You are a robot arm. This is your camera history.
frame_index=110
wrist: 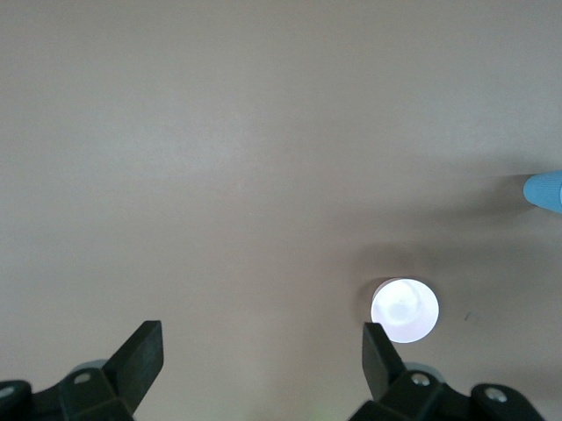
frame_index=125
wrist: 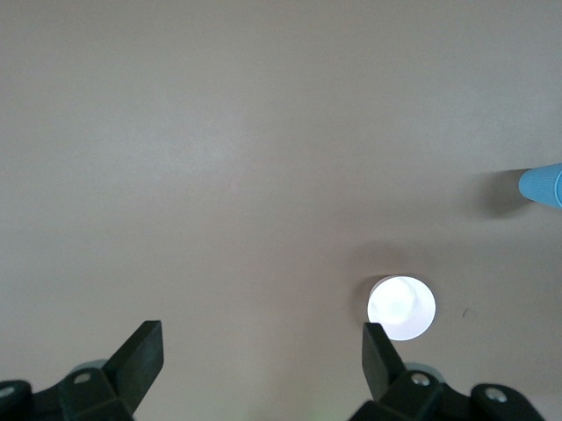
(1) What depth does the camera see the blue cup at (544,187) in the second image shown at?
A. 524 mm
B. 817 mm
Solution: A.
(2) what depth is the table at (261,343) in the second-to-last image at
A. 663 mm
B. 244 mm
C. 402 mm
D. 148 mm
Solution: A.
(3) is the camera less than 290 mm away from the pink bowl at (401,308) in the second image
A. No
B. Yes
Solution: A.
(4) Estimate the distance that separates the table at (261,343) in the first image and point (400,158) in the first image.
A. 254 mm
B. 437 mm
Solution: B.
